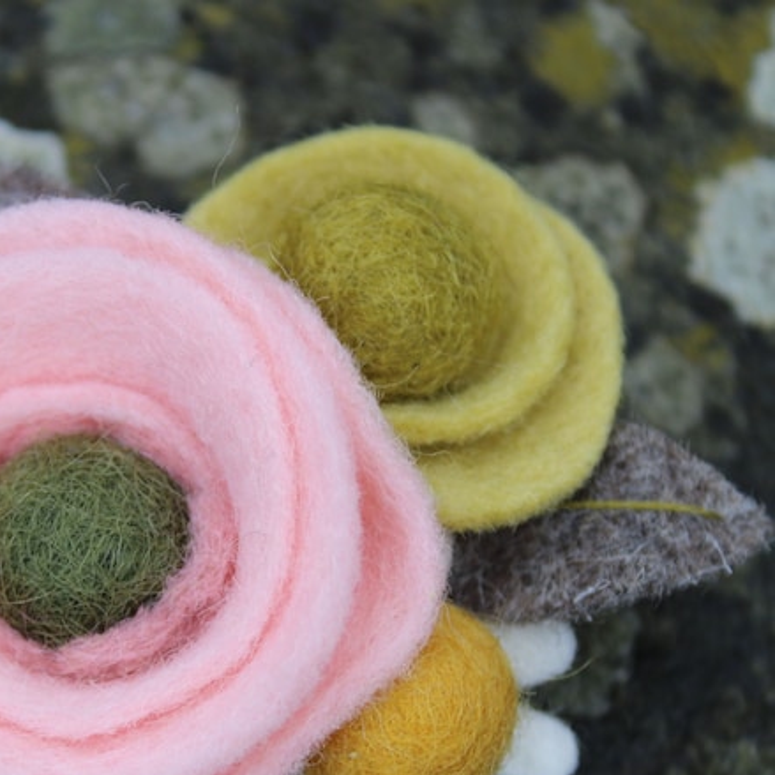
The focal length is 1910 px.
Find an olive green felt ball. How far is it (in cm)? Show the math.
Location: (399, 288)
Opposite edges: (311, 209), (486, 366)
Apparent span = √((486 − 311)² + (366 − 209)²) = 235 px
Physical span ≈ 1.6 cm
Depth = focal length × physical span / apparent span = 1910 × 1.6 / 235 = 13.0 cm
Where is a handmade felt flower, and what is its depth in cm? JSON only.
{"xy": [177, 558], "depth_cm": 13.0}
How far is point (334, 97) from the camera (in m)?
0.185
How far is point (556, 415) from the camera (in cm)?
14.0
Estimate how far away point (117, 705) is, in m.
0.123
